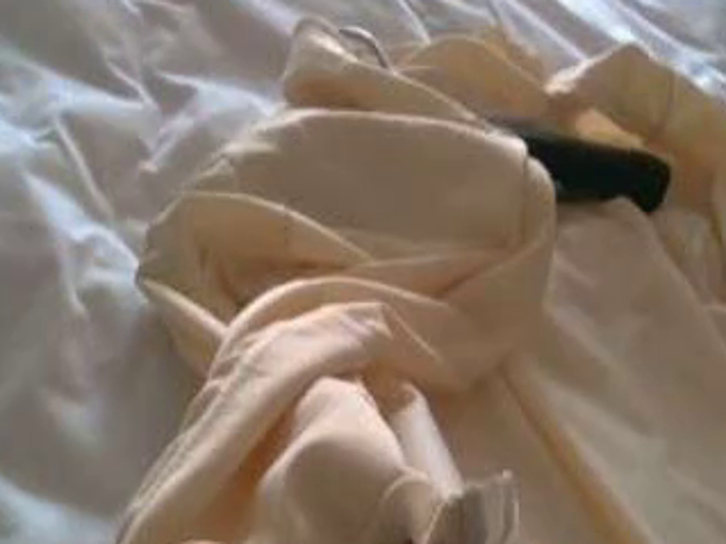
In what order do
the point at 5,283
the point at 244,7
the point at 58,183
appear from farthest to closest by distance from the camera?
the point at 244,7 > the point at 58,183 > the point at 5,283

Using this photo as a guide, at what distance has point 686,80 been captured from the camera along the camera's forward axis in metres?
0.643

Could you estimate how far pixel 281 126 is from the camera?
0.545 meters

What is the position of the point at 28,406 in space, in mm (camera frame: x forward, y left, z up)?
(420, 189, -57)

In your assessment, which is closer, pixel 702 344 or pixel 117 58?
pixel 702 344

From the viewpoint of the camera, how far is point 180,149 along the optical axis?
0.577m

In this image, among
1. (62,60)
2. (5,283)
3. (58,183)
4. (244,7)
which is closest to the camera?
(5,283)

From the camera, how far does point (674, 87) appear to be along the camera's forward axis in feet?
2.093

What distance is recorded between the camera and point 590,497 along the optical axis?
0.396 m

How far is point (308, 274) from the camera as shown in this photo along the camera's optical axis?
0.470 metres

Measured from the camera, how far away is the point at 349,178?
53.4cm

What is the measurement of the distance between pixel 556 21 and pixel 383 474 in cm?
65.4

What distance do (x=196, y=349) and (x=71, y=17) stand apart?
331mm

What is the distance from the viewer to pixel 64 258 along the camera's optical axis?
1.554ft

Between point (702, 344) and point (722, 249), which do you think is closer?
point (702, 344)

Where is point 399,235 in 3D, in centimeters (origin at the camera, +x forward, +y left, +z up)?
(51.5, -2.6, 1.9)

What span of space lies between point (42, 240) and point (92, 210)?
44mm

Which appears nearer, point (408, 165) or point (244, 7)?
point (408, 165)

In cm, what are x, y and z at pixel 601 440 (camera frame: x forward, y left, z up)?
(45.0, -14.8, -7.8)

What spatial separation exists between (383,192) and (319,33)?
0.154 meters

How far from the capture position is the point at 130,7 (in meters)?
0.678

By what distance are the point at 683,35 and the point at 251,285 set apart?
63.2cm

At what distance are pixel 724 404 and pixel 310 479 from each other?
0.344 meters
